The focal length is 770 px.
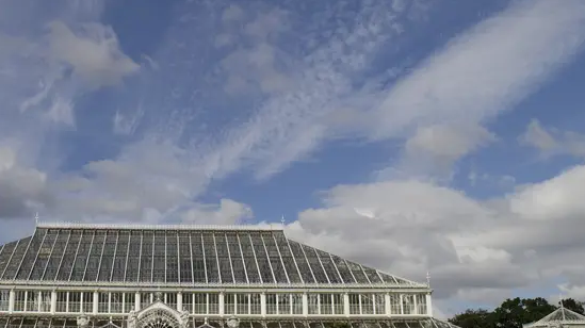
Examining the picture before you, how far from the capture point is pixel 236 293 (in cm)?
6825

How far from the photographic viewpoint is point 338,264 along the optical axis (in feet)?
239

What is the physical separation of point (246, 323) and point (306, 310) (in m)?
5.55

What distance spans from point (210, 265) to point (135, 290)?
769 centimetres

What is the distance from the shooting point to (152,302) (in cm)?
5738

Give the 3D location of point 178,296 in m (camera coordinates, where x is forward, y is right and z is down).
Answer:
(67.42, -10.10, 11.79)

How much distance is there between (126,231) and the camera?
7573cm

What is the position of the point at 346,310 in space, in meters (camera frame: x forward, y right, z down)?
(69.08, 4.49, 12.81)

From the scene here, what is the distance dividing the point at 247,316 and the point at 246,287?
266cm

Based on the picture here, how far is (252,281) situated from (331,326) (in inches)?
447

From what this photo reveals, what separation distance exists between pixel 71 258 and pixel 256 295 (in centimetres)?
1764

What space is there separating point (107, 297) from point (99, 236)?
937 cm

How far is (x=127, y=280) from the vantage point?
67610mm

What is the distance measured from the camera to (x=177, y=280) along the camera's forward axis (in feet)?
226

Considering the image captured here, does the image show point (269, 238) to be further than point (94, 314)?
Yes

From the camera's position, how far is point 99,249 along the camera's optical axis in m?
72.2

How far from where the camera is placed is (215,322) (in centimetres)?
6521

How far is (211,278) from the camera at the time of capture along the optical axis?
6954 centimetres

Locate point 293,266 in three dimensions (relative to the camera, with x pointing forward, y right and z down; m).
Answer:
(72.33, -0.09, 9.57)
